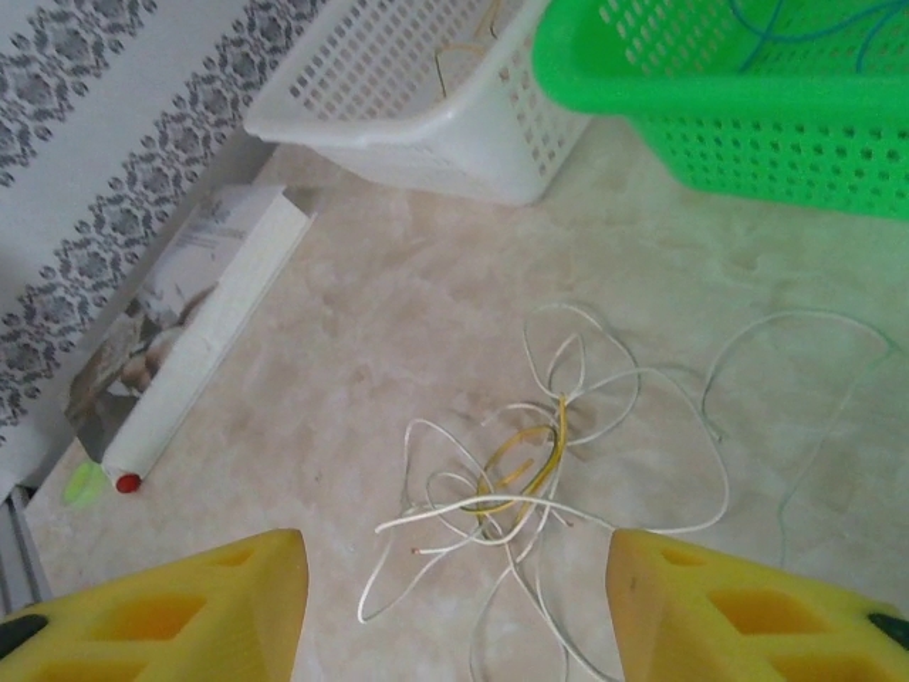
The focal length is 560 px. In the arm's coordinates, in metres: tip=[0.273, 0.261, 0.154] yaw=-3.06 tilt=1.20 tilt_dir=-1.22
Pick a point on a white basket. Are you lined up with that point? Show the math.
White basket: pixel (355, 93)
Going straight down, the gripper lands at: (694, 666)
Gap right in the picture ≈ -0.142 m
Gap up in the picture ≈ 0.413 m
Picture right, in the arm's axes = (cos(yaw), sin(yaw)) = (cos(-3.06), sin(-3.06)) = (-0.997, -0.082)
Picture up, in the arm's axes = (-sin(yaw), cos(yaw)) = (0.082, -0.997)
Move = gap right × picture right + gap up × picture up = -0.142 × (-0.997, -0.082) + 0.413 × (0.082, -0.997) = (0.175, -0.400) m
New position = tip + move = (0.273, 0.261) + (0.175, -0.400) = (0.448, -0.139) m
Length of the move = √(0.175² + (-0.400)²) = 0.437 m
Lined up (within 0.02 m)? 0.437 ≥ 0.02, so no
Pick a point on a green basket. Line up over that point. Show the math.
Green basket: pixel (759, 142)
Going straight down, the gripper lands at: (694, 666)
Gap right in the picture ≈ 0.081 m
Gap up in the picture ≈ 0.151 m
Picture right, in the arm's axes = (cos(yaw), sin(yaw)) = (cos(-3.06), sin(-3.06)) = (-0.997, -0.082)
Picture up, in the arm's axes = (-sin(yaw), cos(yaw)) = (0.082, -0.997)
Move = gap right × picture right + gap up × picture up = 0.081 × (-0.997, -0.082) + 0.151 × (0.082, -0.997) = (-0.068, -0.157) m
New position = tip + move = (0.273, 0.261) + (-0.068, -0.157) = (0.205, 0.104) m
Length of the move = √((-0.068)² + (-0.157)²) = 0.171 m
Already lined up (within 0.02 m)? 0.171 ≥ 0.02, so no
